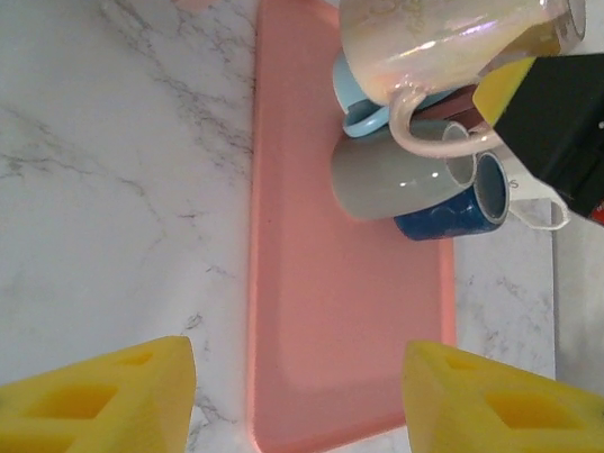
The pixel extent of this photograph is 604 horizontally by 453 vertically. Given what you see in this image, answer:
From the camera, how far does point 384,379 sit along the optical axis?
41.2 centimetres

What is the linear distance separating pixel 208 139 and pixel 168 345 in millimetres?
249

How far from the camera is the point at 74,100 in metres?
0.26

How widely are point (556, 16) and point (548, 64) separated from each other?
0.03 meters

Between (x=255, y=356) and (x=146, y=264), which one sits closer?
(x=146, y=264)

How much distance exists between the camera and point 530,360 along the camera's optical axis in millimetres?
636

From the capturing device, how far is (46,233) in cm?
23.9

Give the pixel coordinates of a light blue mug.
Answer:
[355, 97]

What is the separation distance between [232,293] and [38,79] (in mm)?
179

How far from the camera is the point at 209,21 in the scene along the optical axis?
0.32m

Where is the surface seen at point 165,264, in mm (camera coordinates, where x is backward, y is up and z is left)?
(-284, -25, 88)

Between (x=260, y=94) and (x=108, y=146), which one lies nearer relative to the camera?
(x=108, y=146)

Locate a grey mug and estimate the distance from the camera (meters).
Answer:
(393,175), 0.354 meters

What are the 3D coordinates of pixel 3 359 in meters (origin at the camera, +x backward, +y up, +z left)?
(-0.221, -0.068, 0.152)

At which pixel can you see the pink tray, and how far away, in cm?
[331, 327], 37.3 cm

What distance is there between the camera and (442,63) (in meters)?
0.25

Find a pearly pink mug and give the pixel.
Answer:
[449,14]

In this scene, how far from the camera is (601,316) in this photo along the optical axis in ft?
2.40

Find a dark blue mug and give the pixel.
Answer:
[449, 209]

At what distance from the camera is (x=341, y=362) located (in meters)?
0.38

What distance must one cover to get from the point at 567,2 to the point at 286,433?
1.050ft

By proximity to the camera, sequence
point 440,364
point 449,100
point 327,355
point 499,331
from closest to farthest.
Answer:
1. point 440,364
2. point 327,355
3. point 449,100
4. point 499,331
